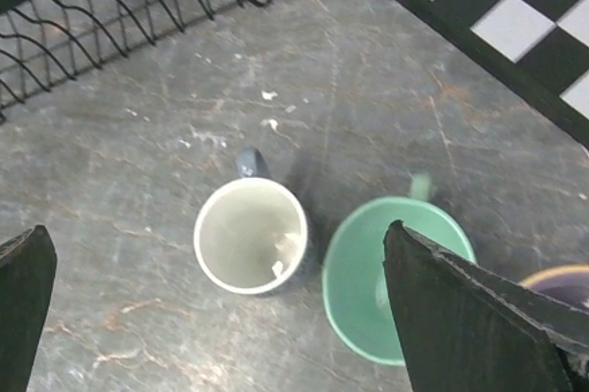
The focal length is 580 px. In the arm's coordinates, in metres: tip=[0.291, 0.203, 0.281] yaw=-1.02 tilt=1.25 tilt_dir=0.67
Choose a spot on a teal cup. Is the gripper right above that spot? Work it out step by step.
Teal cup: at (355, 292)
Spot straight below the gripper: (345, 320)
Error right in the picture: about 0.004 m
Error up in the picture: about 0.018 m
Picture right, in the arm's axes = (cos(yaw), sin(yaw)) = (cos(-1.02), sin(-1.02)) = (0.523, -0.852)
Picture up, in the arm's axes = (-sin(yaw), cos(yaw)) = (0.852, 0.523)
Move = error right * picture right + error up * picture up = 0.004 * (0.523, -0.852) + 0.018 * (0.852, 0.523) = (0.017, 0.006) m
Target = tip + move = (0.291, 0.203) + (0.017, 0.006) = (0.308, 0.209) m
Length of the move = sqrt(0.017^2 + 0.006^2) = 0.018 m
Lined up (within 0.02 m)? 0.018 < 0.02, so yes
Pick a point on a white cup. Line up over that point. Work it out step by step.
White cup: at (252, 226)
Spot straight below the gripper: (345, 320)
Error right in the picture: about -0.059 m
Error up in the picture: about 0.063 m
Picture right, in the arm's axes = (cos(yaw), sin(yaw)) = (cos(-1.02), sin(-1.02)) = (0.523, -0.852)
Picture up, in the arm's axes = (-sin(yaw), cos(yaw)) = (0.852, 0.523)
Move = error right * picture right + error up * picture up = -0.059 * (0.523, -0.852) + 0.063 * (0.852, 0.523) = (0.023, 0.083) m
Target = tip + move = (0.291, 0.203) + (0.023, 0.083) = (0.314, 0.286) m
Length of the move = sqrt(0.023^2 + 0.083^2) = 0.086 m
Already lined up (within 0.02 m)? 0.086 >= 0.02, so no
